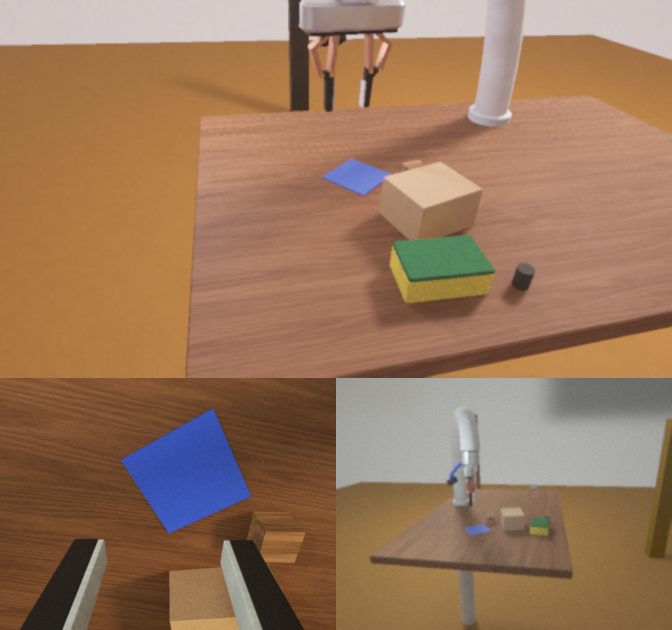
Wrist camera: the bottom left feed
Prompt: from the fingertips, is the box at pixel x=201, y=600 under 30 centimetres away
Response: yes

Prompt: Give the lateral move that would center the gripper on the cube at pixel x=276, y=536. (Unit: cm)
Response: 9.2 centimetres to the right

